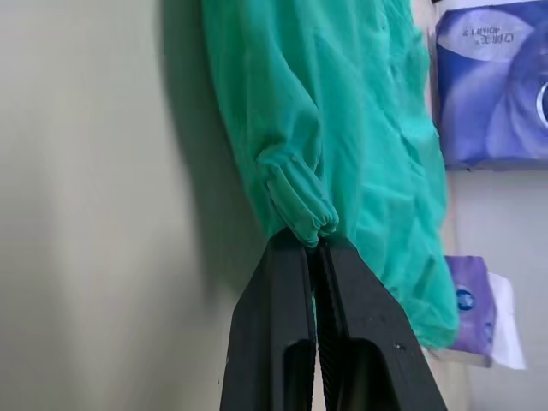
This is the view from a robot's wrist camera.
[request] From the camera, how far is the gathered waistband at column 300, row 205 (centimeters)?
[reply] 8.3 centimeters
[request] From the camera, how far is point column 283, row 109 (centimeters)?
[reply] 8.9 centimeters
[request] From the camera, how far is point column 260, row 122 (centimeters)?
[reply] 9.2 centimeters
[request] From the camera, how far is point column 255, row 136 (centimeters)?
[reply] 9.3 centimeters
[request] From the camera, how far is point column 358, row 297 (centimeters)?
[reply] 6.7 centimeters
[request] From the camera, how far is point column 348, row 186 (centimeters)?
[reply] 11.2 centimeters
